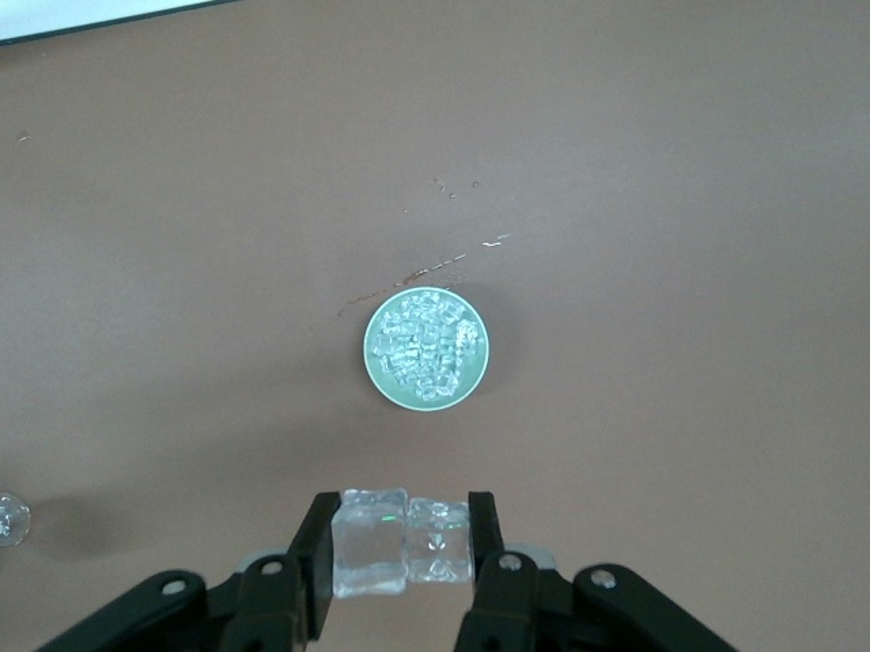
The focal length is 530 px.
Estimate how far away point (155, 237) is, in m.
0.605
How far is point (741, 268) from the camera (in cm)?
60.9
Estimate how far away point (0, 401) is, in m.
0.625
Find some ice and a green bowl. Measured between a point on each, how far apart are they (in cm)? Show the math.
Ice: pixel (370, 557), depth ~ 15.2 cm
Green bowl: pixel (400, 394), depth ~ 58.8 cm
Difference across the image ~ 2.4 cm
Depth difference = 58.8 - 15.2 = 43.6 cm
Straight-line distance = sqrt(difference across the image**2 + depth difference**2) = sqrt(2.4**2 + 43.6**2) = 43.7 cm
